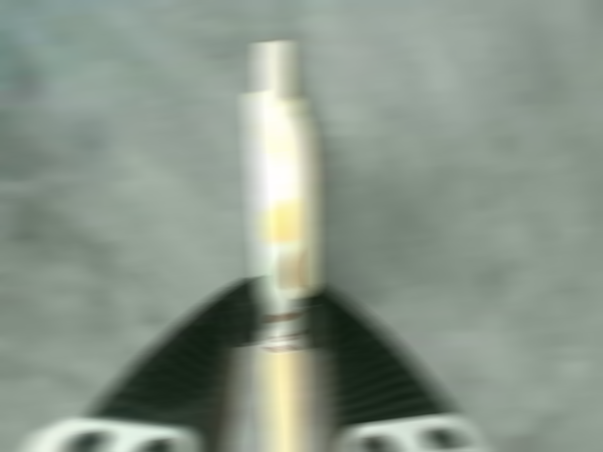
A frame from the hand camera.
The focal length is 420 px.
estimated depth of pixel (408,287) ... 12.4 cm
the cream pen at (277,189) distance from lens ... 10.1 cm
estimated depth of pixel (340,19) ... 9.2 cm
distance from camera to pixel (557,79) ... 9.7 cm
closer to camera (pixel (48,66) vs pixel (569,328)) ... Pixel (48,66)
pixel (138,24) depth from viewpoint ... 9.3 cm
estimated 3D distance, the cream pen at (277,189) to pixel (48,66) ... 5.9 cm
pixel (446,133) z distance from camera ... 10.3 cm
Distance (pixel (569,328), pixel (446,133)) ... 7.6 cm
